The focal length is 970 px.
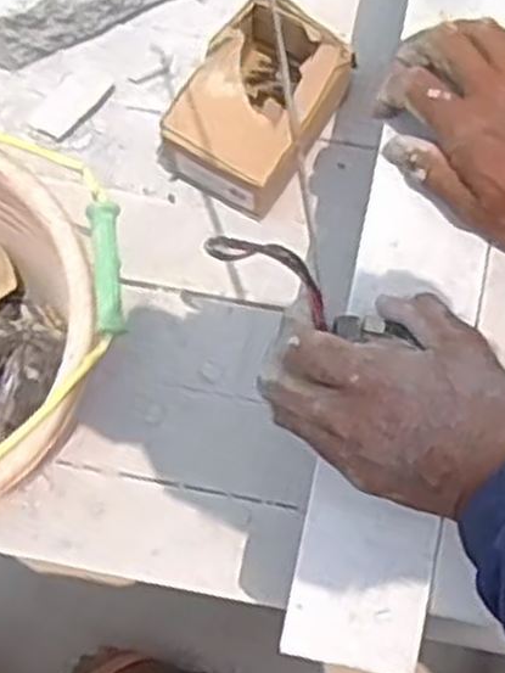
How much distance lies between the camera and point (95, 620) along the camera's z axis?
1.252 metres

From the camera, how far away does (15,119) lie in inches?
31.99

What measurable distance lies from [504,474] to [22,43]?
0.546 metres

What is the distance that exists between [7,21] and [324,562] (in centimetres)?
49.2

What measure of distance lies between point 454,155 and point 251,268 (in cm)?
26.3

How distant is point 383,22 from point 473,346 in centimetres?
43.2

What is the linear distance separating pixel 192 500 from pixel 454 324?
31.5 cm

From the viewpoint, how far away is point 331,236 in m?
0.766

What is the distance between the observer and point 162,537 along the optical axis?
2.387ft

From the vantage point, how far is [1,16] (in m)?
0.762

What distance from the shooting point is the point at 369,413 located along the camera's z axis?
1.520 ft

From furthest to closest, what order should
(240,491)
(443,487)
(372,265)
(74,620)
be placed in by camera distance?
(74,620)
(240,491)
(372,265)
(443,487)

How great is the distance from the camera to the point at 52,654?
1.229 m

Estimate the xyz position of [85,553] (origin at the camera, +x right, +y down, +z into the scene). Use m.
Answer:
(-0.124, 0.162, 0.728)

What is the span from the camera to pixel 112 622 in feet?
4.105

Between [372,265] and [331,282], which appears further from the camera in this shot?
[331,282]

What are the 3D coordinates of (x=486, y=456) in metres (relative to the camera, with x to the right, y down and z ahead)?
(0.110, 0.057, 0.452)

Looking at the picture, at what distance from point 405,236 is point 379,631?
0.225 m

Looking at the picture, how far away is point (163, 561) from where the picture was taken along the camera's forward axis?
72.4cm

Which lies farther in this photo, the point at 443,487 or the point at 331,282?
the point at 331,282

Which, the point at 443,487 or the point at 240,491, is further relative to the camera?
the point at 240,491

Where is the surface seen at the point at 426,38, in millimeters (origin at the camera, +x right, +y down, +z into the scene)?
(99, -168, 552)

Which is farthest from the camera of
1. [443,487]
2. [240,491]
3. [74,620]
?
[74,620]
